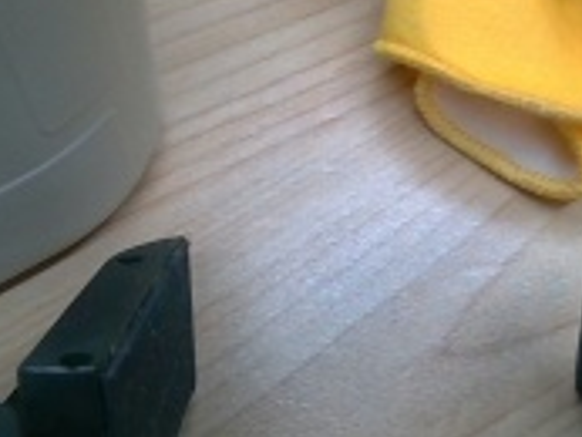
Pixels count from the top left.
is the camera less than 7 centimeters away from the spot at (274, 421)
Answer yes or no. no
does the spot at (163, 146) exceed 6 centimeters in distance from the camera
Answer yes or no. yes
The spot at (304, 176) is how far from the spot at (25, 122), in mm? 50 millimeters or so.
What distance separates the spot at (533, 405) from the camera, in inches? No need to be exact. 4 inches from the camera.
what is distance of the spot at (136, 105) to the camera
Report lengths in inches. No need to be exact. Its depth is about 4 inches.
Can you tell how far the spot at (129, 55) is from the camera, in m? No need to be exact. Around 0.10 meters.
